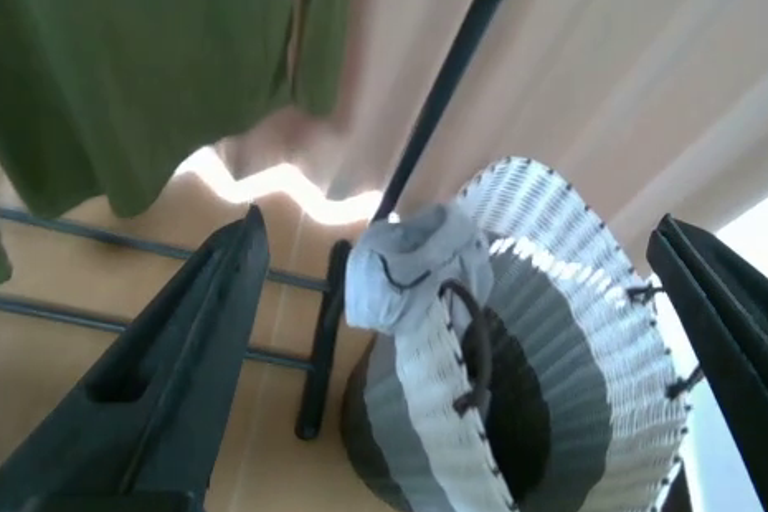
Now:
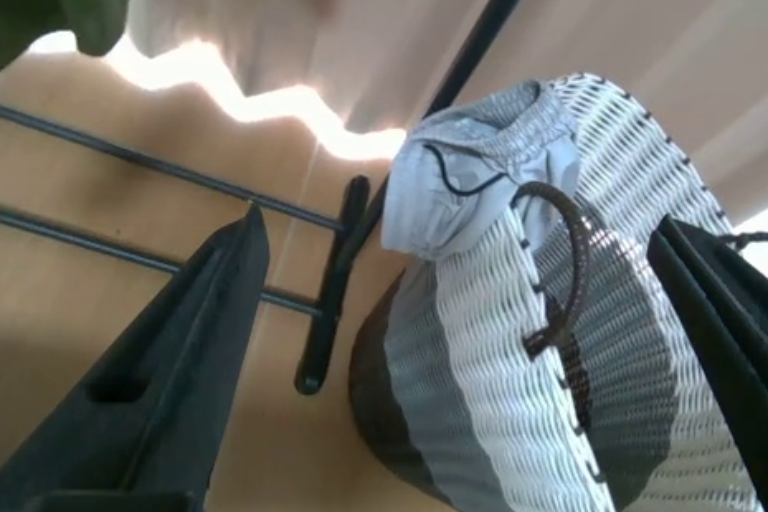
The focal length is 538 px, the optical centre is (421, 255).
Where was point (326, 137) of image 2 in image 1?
[309, 207]
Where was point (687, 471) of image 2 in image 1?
[613, 490]
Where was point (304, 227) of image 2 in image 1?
[295, 291]
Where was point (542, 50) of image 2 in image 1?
[487, 124]
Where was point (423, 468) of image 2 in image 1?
[403, 498]
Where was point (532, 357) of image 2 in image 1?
[461, 415]
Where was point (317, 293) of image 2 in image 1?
[310, 349]
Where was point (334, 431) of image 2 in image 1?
[331, 469]
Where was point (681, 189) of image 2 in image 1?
[601, 248]
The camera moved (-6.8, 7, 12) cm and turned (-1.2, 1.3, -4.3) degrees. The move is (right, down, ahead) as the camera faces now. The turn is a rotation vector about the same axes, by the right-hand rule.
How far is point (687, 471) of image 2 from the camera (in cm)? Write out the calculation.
In image 1: (613, 490)
Lens distortion: small
With the camera's turn undone = (613, 490) rotated by (1.2, -1.3, 4.3) degrees = (580, 488)
Parallax in x = 580 - 687 = -107 px
Pixels from centre = 580 - 421 = 159 px
Depth = (focal length * move right - pixels from centre * move ahead) / parallax = (538 * (-6.8) - 159 * 12) / (-107) = (-3658.4 - 1908) / (-107) = -5566.4 / (-107) = 52.0 cm
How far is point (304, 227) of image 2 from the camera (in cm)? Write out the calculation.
In image 1: (295, 291)
Lens distortion: small
With the camera's turn undone = (295, 291) rotated by (1.2, -1.3, 4.3) degrees = (280, 270)
Parallax in y = 270 - 227 = 43 px
Pixels from centre = 270 - 255 = 15 px
Depth = (focal length * move down - pixels from centre * move ahead) / parallax = (538 * 7 - 15 * 12) / 43 = (3766 - 180) / 43 = 3586 / 43 = 83.4 cm
